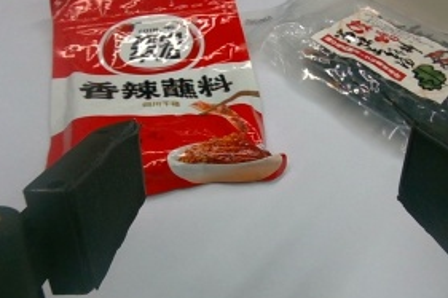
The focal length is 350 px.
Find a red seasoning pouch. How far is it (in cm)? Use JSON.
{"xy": [152, 67], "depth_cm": 28.2}
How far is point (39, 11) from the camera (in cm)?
32.2
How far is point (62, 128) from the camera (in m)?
0.230
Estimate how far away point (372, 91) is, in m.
0.269
